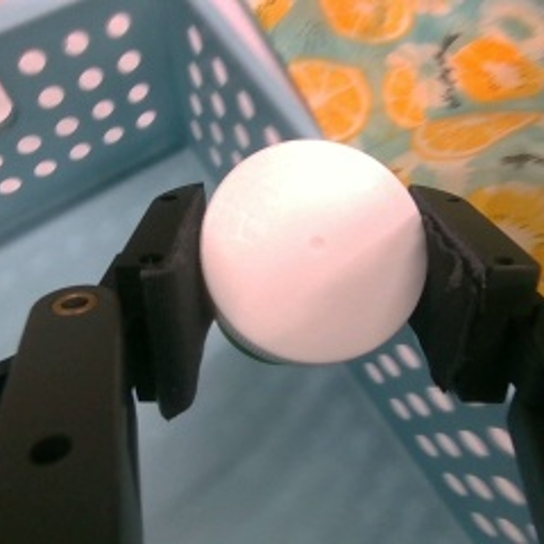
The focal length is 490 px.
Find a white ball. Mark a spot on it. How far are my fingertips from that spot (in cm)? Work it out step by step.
Where the fingertips would meet: pixel (293, 250), depth ≈ 10.8 cm
White ball: pixel (313, 236), depth ≈ 7.9 cm
Ahead = object depth - fingertip depth = 7.9 - 10.8 = -2.9 cm
Right of the fingertips ≈ 0.2 cm
Down from the fingertips ≈ -0.1 cm
Straight-line distance = sqrt(ahead^2 + right^2 + down^2) = sqrt((-2.9)^2 + 0.2^2 + (-0.1)^2) = 2.9 cm
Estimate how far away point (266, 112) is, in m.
0.146
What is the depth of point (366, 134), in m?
0.232
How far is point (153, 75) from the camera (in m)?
0.185
